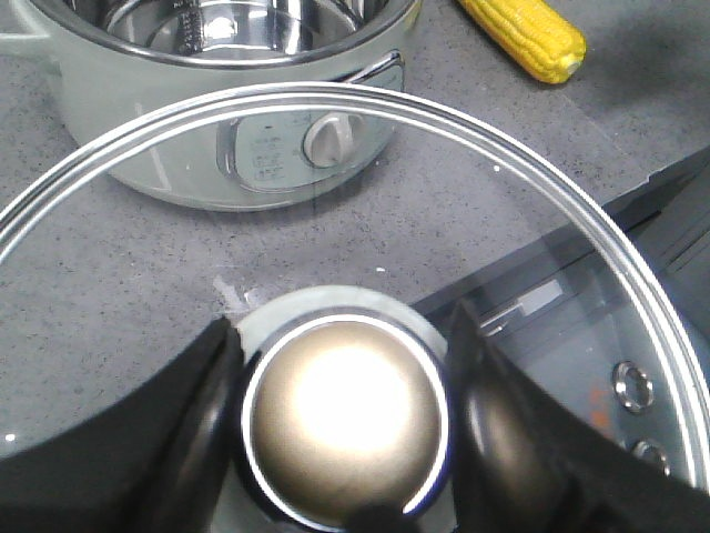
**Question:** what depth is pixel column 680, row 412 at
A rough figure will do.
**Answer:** 17cm

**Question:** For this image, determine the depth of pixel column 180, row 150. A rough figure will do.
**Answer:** 30cm

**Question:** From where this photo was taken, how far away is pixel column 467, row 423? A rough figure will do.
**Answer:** 10cm

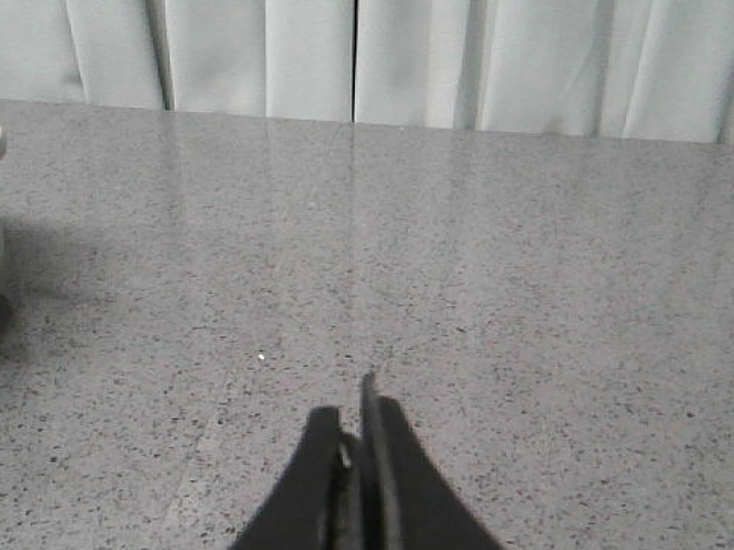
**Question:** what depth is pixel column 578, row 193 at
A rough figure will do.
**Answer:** 62cm

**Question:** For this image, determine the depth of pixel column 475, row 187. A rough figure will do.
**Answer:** 63cm

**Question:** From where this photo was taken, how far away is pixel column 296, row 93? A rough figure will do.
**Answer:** 76cm

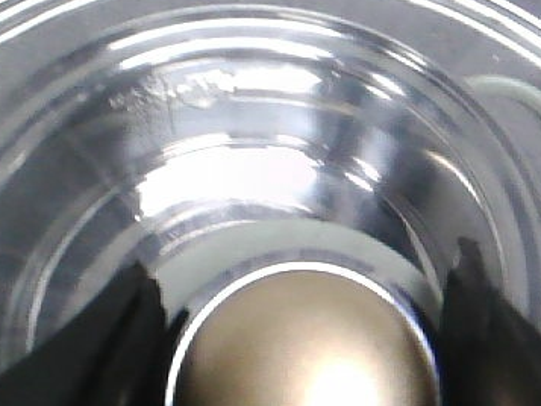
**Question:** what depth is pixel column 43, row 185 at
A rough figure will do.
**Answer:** 20cm

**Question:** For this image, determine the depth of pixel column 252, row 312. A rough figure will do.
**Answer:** 11cm

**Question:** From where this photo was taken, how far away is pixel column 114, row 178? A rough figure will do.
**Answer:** 20cm

